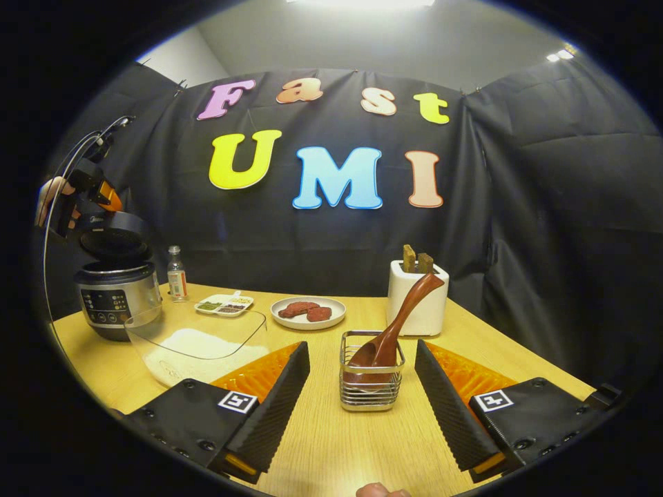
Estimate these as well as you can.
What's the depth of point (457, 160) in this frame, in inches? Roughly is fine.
34 inches
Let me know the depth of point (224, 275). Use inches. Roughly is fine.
33 inches
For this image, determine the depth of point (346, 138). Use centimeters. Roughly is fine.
84 centimeters
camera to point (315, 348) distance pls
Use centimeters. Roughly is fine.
40 centimeters
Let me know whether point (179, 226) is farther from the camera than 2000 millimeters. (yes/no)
No
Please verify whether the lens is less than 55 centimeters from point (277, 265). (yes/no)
No
